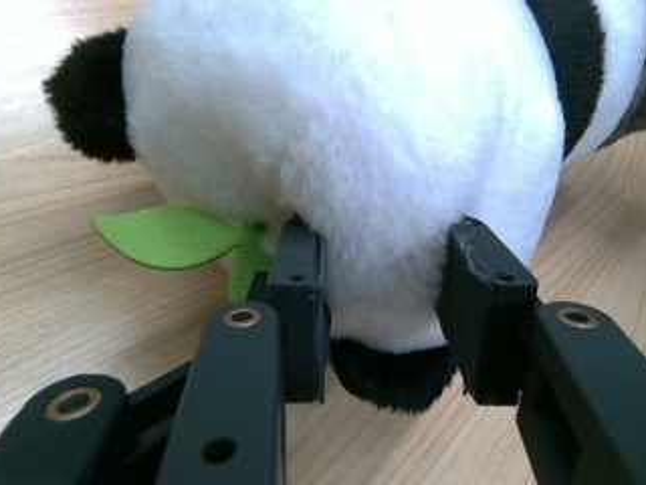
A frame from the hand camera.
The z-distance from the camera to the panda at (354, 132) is 10 cm.
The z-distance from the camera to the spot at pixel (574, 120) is 13 cm.
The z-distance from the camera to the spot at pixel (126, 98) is 12 cm.
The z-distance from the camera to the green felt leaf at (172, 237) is 11 cm.
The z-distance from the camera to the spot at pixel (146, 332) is 14 cm.
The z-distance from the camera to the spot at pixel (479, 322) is 8 cm.
